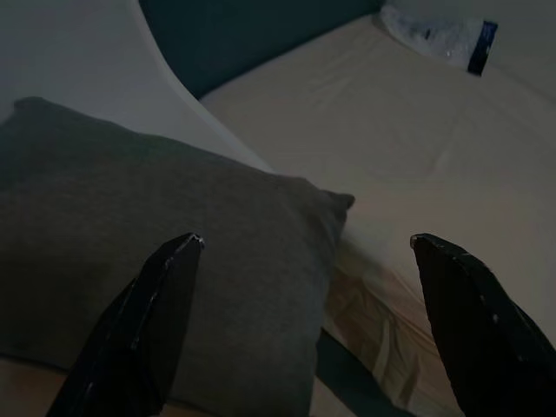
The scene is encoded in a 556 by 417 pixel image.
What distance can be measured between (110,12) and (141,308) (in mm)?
435

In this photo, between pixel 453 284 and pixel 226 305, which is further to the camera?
pixel 226 305

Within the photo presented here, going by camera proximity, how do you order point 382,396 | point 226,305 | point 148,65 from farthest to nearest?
point 382,396 → point 148,65 → point 226,305

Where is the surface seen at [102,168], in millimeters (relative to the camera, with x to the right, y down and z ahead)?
(-163, -36, 321)

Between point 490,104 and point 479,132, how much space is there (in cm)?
12.8

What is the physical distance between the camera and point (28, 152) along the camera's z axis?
1.045ft

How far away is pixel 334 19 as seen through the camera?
2.785ft

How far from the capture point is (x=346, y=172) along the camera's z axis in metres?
0.552

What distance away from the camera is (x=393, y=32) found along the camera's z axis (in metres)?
0.919

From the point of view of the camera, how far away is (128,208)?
306mm

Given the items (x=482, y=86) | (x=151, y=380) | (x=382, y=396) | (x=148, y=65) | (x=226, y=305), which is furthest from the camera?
(x=482, y=86)

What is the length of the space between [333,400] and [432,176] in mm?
508

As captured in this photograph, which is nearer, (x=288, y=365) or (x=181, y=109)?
(x=288, y=365)

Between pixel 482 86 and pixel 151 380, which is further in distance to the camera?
pixel 482 86

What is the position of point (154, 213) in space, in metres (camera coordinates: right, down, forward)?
(-0.113, 0.004, 0.312)

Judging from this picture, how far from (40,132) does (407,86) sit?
0.736 m

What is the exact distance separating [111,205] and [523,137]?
887 millimetres

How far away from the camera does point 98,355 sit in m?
0.064

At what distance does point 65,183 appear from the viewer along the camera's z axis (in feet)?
0.995

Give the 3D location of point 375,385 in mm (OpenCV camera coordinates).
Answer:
(166, 312, 621)

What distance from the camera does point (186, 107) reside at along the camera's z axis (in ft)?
1.605

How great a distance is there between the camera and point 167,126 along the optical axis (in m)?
0.467

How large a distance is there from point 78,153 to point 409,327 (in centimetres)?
44.1
